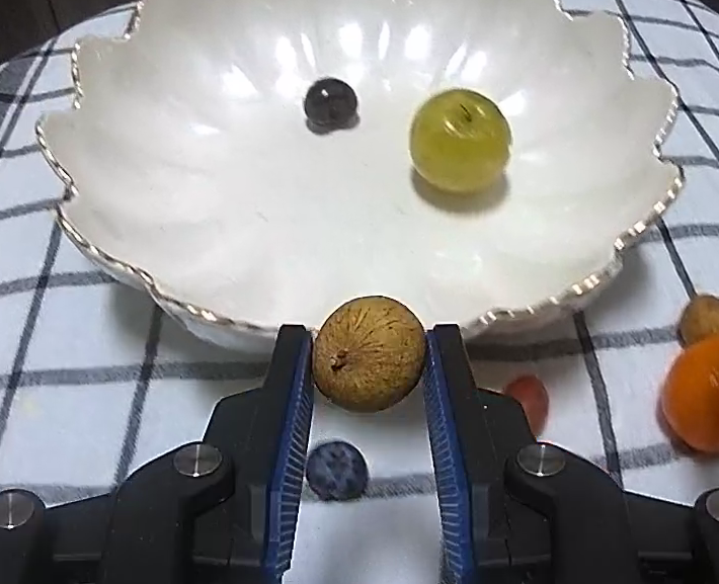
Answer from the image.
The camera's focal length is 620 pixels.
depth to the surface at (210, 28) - 33.0cm
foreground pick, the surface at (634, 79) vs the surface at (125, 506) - The surface at (125, 506)
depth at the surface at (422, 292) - 26.3cm
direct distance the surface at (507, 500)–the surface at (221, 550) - 3.6cm
